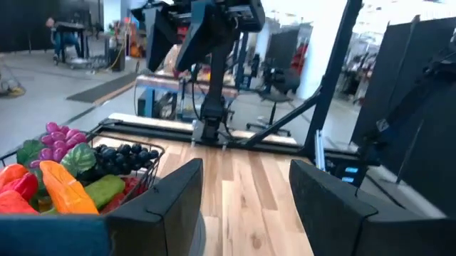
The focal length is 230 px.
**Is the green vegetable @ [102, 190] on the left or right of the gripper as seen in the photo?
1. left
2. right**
1.

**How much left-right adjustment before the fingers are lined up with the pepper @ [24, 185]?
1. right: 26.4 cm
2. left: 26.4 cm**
2.

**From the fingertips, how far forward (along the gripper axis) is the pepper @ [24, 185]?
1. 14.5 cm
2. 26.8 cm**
1.

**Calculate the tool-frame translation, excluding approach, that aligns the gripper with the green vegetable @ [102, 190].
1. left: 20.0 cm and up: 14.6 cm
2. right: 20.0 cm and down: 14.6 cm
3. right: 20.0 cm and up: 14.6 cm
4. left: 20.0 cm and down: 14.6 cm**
4.

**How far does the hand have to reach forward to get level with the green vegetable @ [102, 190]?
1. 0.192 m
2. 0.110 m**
1.

